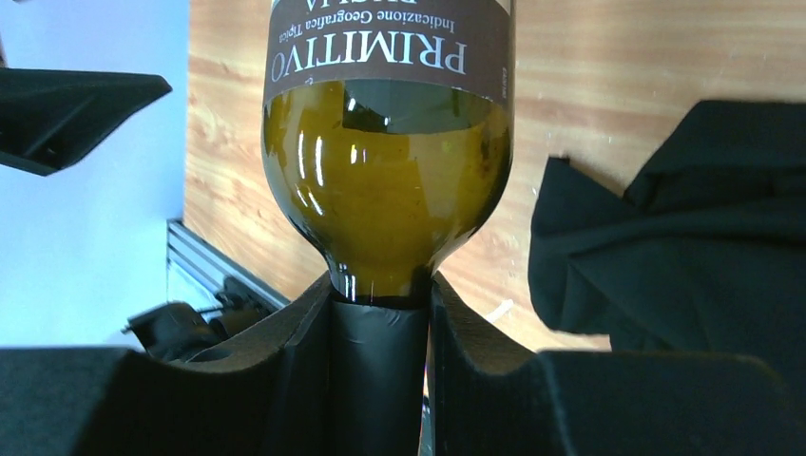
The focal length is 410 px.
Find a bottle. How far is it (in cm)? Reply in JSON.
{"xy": [387, 104], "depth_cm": 9.4}
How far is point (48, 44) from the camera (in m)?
0.518
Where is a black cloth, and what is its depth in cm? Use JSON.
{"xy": [667, 266], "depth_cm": 18.8}
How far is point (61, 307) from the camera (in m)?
0.624
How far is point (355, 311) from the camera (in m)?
0.103
